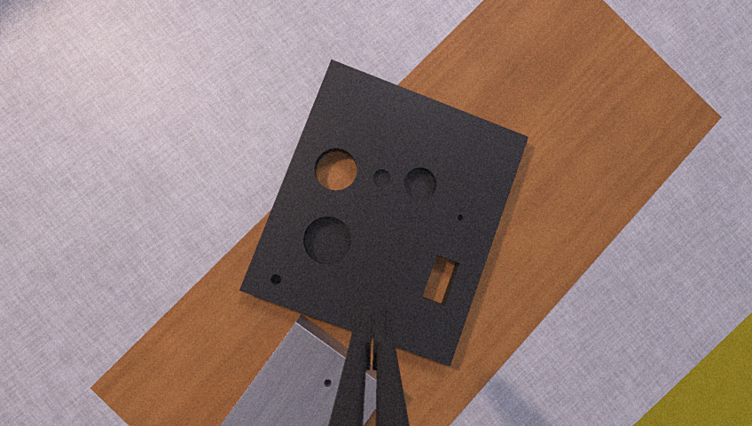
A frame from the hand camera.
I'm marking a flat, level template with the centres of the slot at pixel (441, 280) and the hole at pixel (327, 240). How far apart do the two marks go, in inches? 4.0 inches.
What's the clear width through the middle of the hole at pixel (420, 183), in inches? 1.1 inches.
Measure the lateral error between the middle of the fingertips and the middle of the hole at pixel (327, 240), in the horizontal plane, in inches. 2.0 inches.
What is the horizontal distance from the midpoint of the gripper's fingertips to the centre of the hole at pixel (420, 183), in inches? 3.9 inches.
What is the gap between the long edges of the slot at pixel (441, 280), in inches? 0.8 inches.
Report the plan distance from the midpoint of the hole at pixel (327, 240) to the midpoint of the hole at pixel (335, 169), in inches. 2.4 inches.
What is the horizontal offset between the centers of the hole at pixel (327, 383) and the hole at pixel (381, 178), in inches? 6.6 inches.
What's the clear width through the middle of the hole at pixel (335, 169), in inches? 1.4 inches.
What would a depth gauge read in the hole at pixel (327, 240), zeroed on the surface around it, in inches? 0.3 inches.
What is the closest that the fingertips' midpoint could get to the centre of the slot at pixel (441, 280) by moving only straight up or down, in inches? 2.5 inches.
